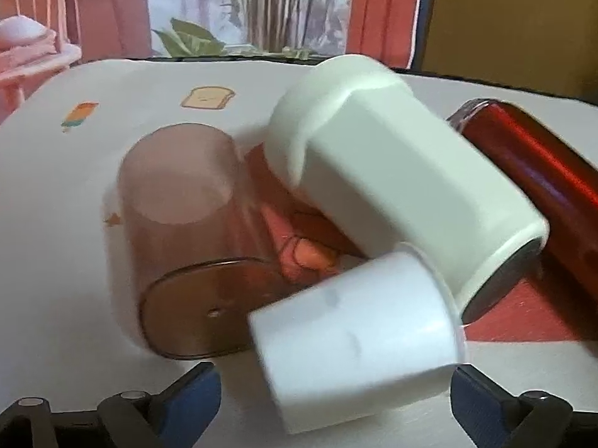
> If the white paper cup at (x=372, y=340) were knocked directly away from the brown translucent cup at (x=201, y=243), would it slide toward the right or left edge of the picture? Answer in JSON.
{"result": "right"}
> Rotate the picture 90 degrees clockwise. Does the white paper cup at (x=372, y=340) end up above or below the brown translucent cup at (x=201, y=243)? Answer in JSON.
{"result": "below"}
